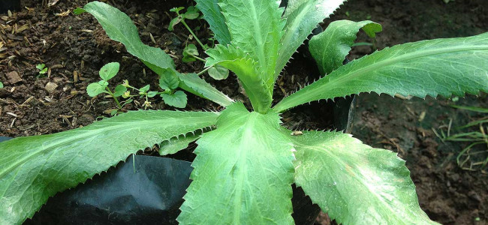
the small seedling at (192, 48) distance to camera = 50.8cm
